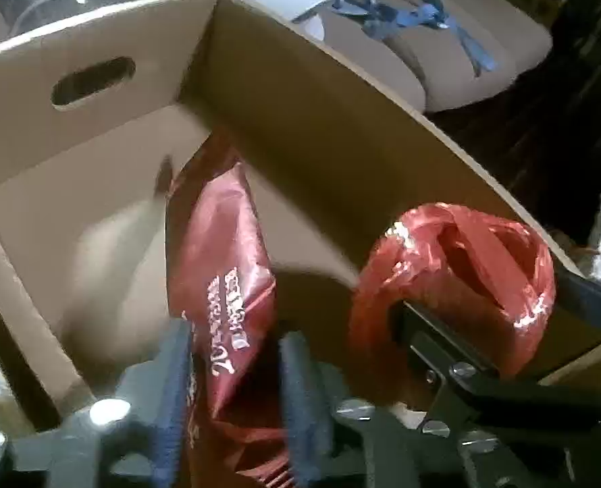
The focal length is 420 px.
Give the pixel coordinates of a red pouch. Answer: (228, 263)
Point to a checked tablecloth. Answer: No checked tablecloth in view
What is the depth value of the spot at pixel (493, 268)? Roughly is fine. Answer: 0.16m
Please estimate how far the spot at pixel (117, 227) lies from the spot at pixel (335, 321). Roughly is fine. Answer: 0.16m
